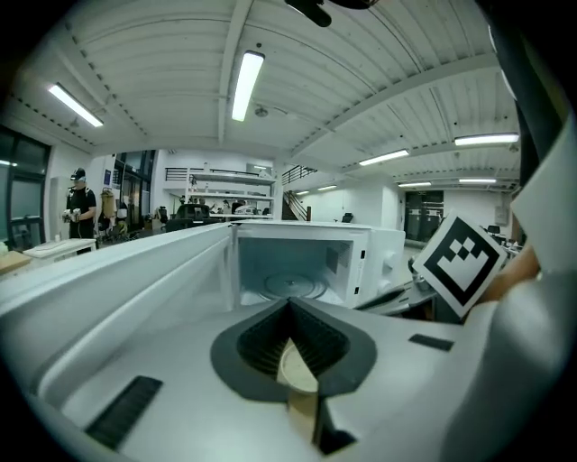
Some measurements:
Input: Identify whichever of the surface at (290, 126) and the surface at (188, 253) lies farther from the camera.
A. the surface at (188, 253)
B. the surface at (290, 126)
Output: B.
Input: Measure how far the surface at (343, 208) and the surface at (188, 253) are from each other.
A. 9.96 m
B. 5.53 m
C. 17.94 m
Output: B.
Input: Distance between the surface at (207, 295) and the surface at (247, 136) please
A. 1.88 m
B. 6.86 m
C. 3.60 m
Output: C.
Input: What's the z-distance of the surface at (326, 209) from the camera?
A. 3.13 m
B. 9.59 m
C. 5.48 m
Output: C.
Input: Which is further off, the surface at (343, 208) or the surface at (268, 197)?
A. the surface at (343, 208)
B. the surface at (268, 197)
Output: A.
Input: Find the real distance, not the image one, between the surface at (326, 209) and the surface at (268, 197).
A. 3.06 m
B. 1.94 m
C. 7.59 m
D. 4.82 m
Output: A.
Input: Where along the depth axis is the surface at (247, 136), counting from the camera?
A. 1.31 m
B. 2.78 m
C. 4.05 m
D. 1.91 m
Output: B.
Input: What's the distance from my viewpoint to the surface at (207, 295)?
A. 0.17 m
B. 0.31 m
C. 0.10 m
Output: A.
